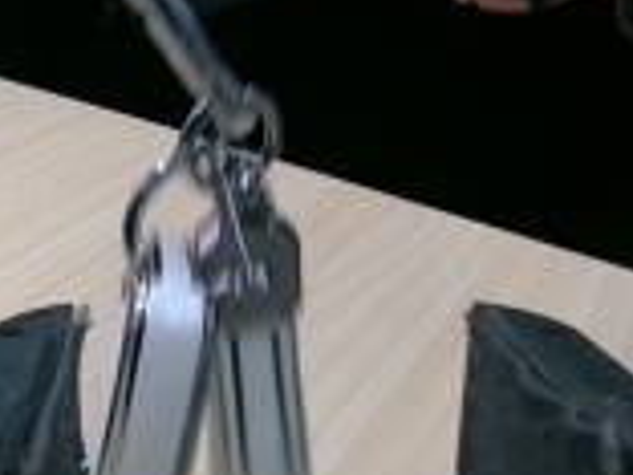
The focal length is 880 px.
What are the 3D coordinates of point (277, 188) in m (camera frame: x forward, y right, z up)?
(0.494, -0.023, 0.026)

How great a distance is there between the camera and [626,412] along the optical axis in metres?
0.08

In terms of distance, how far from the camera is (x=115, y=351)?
13.73 inches

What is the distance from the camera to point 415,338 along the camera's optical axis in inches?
15.27

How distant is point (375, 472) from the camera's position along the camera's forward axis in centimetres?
31.4

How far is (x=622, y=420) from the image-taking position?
0.08 m

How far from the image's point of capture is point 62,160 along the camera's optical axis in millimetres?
500

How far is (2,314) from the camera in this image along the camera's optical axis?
36.4cm

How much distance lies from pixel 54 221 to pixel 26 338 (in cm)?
36.5

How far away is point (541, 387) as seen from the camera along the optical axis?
0.09 metres

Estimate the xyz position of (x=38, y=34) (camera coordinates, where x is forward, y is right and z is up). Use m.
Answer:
(1.268, -0.407, 0.295)

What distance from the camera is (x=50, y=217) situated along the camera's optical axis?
1.448ft

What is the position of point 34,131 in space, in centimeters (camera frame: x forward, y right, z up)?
(53.2, -17.5, 6.5)

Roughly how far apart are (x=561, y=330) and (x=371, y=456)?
0.756ft
